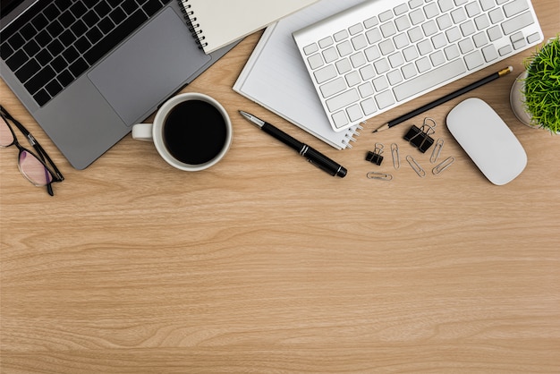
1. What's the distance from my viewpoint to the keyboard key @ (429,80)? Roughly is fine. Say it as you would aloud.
seventy-three centimetres
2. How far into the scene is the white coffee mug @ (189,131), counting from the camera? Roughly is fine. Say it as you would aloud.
seventy-one centimetres
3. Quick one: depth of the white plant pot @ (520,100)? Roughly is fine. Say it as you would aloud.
seventy-two centimetres
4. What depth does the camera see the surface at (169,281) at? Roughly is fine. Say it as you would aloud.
seventy-five centimetres
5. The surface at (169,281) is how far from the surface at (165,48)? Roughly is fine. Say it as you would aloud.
twenty-eight centimetres
